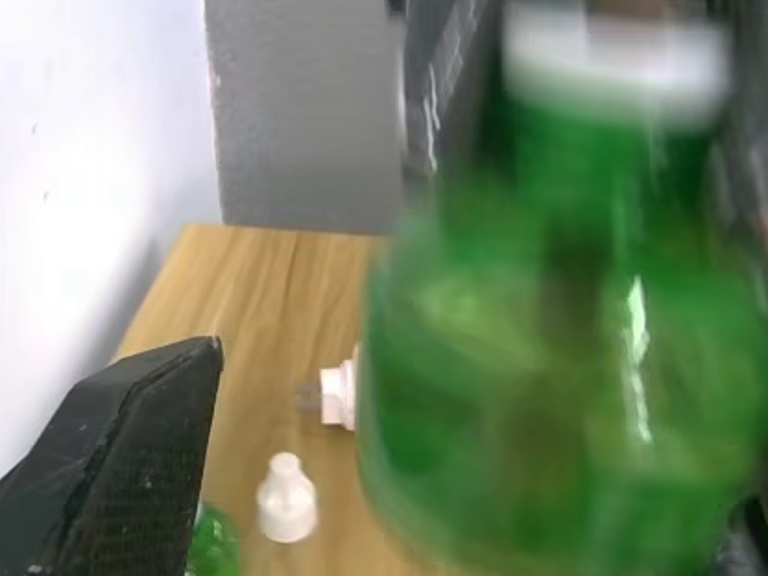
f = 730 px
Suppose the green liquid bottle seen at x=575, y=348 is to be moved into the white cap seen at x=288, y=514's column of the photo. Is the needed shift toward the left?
yes
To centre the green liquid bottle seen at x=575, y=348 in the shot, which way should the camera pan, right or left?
right
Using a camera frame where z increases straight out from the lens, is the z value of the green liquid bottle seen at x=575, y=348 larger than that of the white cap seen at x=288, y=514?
no
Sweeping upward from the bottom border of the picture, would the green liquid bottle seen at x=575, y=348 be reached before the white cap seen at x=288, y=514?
no
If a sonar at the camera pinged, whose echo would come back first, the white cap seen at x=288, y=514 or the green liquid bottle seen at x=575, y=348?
the green liquid bottle
